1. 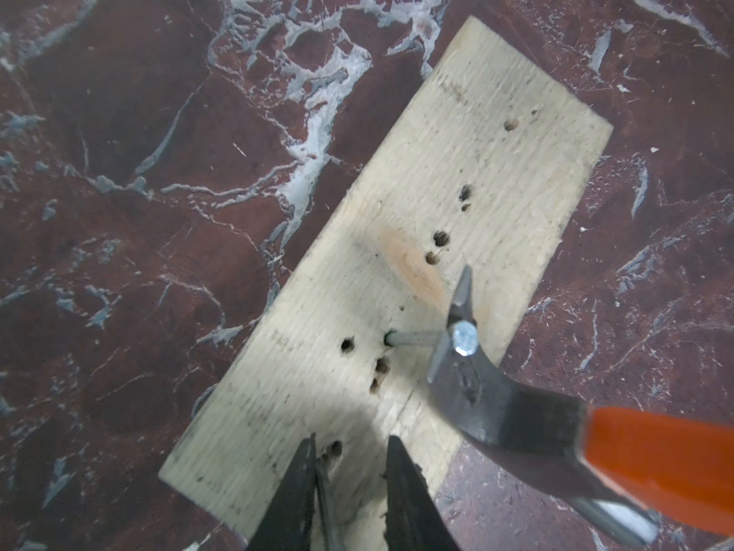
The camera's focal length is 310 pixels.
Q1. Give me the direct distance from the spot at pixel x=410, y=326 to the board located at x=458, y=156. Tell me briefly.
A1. Estimated: 0.066 m.

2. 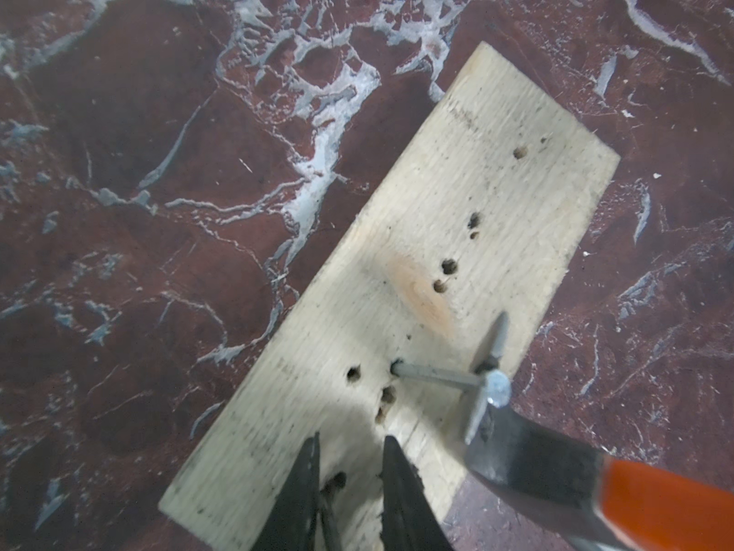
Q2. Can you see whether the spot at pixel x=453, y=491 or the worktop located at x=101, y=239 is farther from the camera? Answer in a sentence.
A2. The worktop located at x=101, y=239 sits farther back.

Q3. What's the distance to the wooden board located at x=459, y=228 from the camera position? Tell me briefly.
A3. About 0.121 m.

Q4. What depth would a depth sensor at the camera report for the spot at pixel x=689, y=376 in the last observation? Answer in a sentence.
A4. It's roughly 0.185 m from the lens.

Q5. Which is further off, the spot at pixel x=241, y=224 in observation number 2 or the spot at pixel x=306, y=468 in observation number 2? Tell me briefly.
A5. Farther: the spot at pixel x=241, y=224 in observation number 2

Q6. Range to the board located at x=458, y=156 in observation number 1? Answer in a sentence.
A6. I'd say 0.125 m.

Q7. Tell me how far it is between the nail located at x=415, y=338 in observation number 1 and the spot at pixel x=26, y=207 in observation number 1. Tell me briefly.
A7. roughly 0.171 m

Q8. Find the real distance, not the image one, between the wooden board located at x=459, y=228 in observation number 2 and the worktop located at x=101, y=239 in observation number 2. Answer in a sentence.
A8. My estimate is 0.151 m.

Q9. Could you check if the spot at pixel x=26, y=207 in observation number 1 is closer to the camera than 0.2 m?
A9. yes

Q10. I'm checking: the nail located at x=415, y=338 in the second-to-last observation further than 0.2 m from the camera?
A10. no

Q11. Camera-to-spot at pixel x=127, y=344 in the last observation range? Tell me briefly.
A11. About 0.124 m from the camera.

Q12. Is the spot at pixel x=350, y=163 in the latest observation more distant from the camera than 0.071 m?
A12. yes

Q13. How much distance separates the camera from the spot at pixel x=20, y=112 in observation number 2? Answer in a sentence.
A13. I'd estimate 0.127 m.

